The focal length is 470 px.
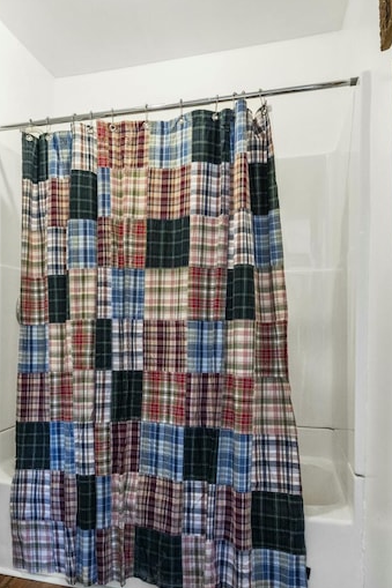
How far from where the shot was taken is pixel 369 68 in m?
1.74

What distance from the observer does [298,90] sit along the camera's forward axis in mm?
1764

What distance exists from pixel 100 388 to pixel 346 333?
1087 millimetres

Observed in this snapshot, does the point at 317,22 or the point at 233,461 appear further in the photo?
the point at 317,22

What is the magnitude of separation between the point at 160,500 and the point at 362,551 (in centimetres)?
71

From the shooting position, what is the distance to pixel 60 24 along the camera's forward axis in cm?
232

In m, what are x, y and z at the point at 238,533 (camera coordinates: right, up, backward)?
(0.15, -0.85, -1.62)

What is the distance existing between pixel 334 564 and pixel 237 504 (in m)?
0.38

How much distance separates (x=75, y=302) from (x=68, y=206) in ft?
1.27

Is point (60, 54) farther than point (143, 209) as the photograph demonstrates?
Yes

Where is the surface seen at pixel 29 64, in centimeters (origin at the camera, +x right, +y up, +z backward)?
(-92, 124, -253)

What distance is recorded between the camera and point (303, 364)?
2503mm

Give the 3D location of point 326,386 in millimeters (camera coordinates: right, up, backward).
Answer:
(653, -486, -2460)

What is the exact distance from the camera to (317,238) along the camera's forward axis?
8.21ft

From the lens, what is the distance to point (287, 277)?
8.29 ft

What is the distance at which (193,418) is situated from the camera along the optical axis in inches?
66.8

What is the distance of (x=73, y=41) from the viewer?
96.8 inches

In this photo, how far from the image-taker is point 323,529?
1.62 metres

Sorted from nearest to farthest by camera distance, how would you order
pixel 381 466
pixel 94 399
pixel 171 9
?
pixel 381 466, pixel 94 399, pixel 171 9

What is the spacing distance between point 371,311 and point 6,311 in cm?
159

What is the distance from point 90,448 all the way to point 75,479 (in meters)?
0.16

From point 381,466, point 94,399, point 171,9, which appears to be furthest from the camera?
point 171,9

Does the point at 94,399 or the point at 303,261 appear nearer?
the point at 94,399
